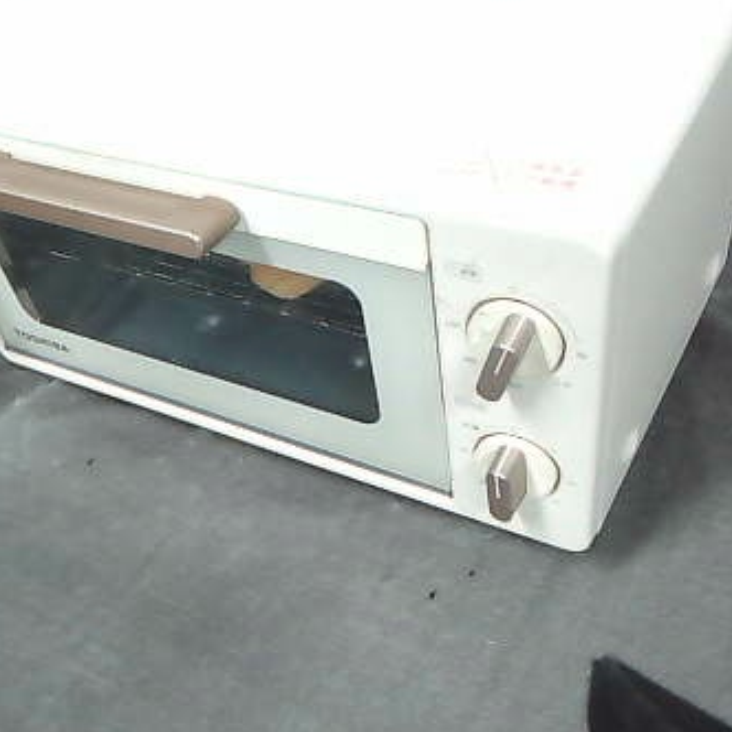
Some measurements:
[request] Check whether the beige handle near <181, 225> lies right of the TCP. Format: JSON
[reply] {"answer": false}
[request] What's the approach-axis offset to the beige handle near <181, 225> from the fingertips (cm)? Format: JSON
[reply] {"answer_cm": 28.5}
